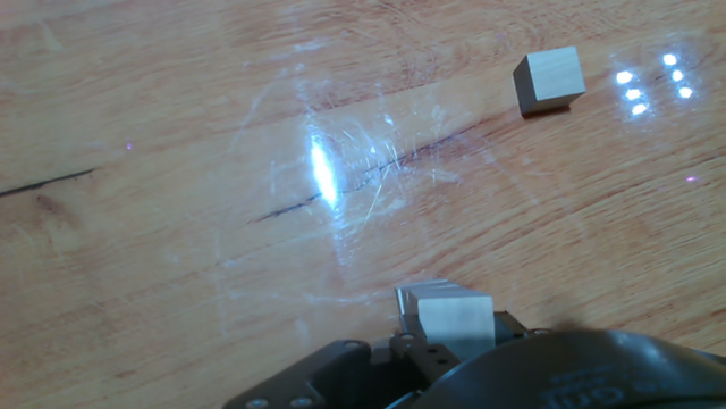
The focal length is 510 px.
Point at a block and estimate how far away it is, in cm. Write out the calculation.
Pixel: (548, 73)
Endpoints: (543, 51), (554, 107)
Span in pixels = √((554 - 543)² + (107 - 51)²) = 57 px
Physical span ≈ 3.6 cm
Depth = focal length × physical span / span in pixels = 510 × 3.6 / 57 = 32.2 cm
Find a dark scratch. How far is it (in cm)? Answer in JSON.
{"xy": [39, 185], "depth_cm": 32.3}
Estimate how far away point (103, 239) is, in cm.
32.1
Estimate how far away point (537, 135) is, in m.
0.334
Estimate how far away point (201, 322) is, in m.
0.318
